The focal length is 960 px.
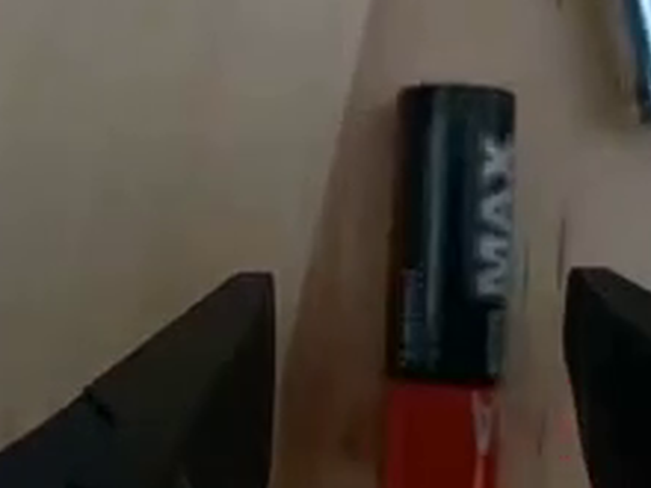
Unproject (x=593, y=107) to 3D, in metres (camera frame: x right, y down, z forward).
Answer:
(0.036, -0.018, 0.128)

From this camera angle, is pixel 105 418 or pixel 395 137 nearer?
pixel 105 418

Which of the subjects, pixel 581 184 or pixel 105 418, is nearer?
pixel 105 418

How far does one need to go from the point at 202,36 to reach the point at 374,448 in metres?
0.056

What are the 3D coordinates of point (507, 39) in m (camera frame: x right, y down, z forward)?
(0.024, -0.027, 0.126)

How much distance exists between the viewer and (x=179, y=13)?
0.387 feet

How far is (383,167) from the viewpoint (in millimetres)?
123

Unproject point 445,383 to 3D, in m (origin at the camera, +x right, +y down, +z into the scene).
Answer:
(0.014, 0.016, 0.113)

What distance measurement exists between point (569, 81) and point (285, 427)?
5.9 cm

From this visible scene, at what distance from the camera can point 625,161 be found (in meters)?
0.129

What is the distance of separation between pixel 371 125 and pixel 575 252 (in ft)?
0.106

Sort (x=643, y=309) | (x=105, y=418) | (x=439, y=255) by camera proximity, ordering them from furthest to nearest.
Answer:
(x=439, y=255)
(x=643, y=309)
(x=105, y=418)

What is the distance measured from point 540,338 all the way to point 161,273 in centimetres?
4.9

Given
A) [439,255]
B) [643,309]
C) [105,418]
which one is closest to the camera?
[105,418]

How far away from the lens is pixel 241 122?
0.119m

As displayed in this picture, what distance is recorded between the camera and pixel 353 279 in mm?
122

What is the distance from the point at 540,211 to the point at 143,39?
56mm

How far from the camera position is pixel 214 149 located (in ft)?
0.389

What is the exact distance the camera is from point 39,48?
0.115 m

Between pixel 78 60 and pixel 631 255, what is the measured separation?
0.076 metres

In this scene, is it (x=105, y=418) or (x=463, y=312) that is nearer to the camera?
(x=105, y=418)

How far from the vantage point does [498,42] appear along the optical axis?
0.412 ft

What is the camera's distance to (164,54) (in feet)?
0.386
